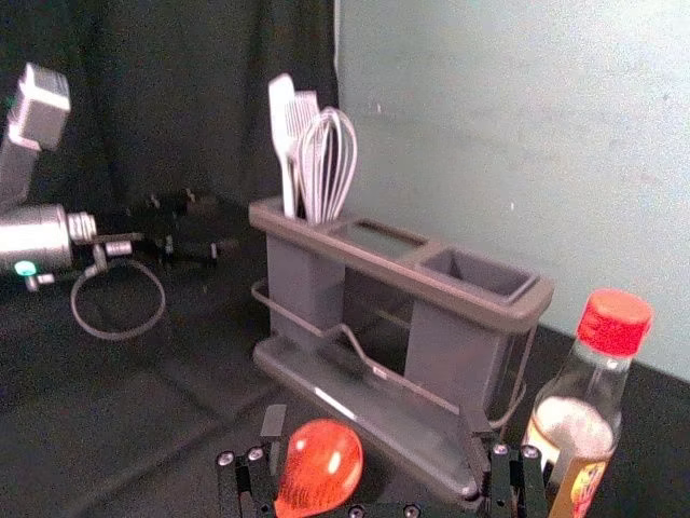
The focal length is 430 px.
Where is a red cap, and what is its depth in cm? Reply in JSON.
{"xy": [617, 318], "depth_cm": 20.5}
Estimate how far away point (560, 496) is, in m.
0.249
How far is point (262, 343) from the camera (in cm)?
41.3
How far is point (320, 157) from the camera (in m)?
0.338
